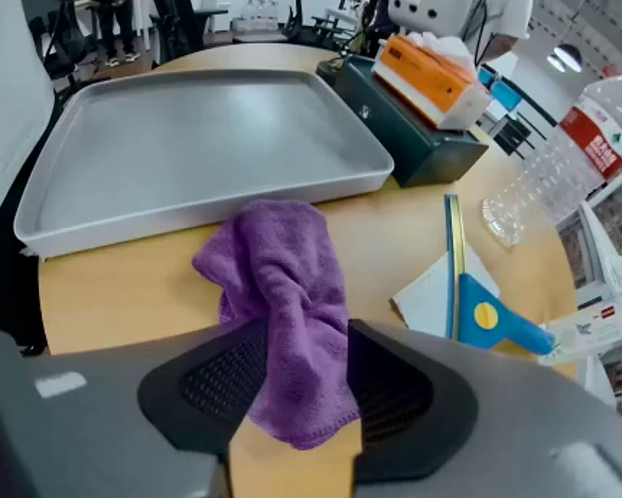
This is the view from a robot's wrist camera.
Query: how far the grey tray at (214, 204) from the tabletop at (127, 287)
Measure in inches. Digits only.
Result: 3.7
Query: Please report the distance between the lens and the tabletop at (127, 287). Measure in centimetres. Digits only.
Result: 13.7
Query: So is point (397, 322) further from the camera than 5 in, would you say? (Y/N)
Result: Y
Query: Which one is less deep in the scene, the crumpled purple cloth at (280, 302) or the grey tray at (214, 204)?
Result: crumpled purple cloth
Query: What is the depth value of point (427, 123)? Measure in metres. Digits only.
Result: 0.231
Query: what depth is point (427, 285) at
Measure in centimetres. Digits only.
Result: 20.4
